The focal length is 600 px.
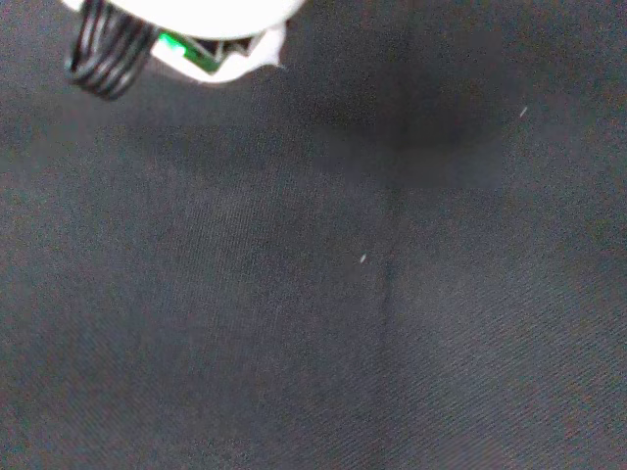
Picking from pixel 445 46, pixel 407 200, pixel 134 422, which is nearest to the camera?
pixel 134 422

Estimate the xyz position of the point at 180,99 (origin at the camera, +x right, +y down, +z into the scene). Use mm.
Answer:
(-37, -37, 163)

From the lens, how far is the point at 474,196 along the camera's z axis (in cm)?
15.0

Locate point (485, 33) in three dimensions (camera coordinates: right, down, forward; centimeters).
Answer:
(4.9, -5.9, 17.5)

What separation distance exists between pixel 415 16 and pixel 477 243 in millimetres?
75

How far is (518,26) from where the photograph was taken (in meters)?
0.176

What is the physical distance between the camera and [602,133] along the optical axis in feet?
0.526

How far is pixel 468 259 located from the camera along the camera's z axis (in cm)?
14.3

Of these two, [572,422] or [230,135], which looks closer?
[572,422]

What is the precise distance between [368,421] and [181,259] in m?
0.056

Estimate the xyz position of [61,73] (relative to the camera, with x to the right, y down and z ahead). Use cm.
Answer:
(-7.0, -4.5, 16.6)

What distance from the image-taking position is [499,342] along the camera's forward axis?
5.30 inches

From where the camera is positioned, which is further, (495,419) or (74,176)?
(74,176)

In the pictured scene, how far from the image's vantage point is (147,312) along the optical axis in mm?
136

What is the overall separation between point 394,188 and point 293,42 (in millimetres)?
55

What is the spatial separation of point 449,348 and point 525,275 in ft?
0.086

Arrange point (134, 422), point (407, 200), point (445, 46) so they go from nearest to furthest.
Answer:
point (134, 422) < point (407, 200) < point (445, 46)

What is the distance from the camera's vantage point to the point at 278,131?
0.158 meters

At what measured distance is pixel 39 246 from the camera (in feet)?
0.468

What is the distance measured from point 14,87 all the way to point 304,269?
95 mm

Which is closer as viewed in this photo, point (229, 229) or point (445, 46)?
point (229, 229)

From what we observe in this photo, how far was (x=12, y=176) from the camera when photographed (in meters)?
0.151

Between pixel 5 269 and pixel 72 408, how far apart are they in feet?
0.124
